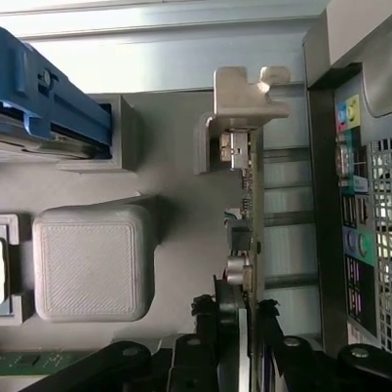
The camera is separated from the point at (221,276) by 23.6 centimeters.
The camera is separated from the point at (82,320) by 9.6 centimeters.
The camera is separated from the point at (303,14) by 23.2 centimeters.
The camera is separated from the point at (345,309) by 22.3 centimeters.
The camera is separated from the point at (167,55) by 23.6 centimeters.
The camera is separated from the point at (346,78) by 19.5 centimeters.
